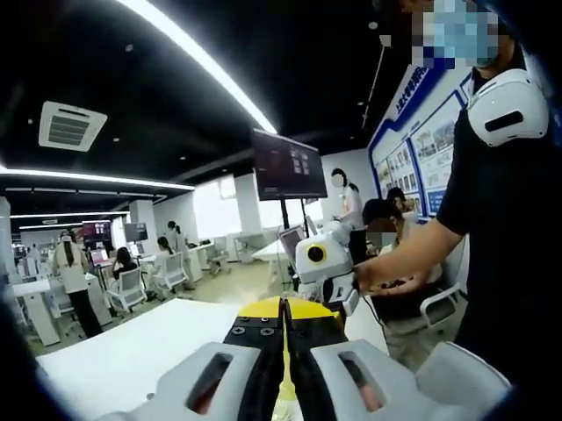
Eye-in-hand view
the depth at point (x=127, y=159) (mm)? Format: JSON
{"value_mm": 2546}

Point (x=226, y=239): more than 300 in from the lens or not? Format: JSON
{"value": false}

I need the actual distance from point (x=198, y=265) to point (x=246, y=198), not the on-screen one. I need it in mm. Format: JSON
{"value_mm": 2311}

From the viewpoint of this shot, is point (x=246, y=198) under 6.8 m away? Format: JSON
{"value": true}

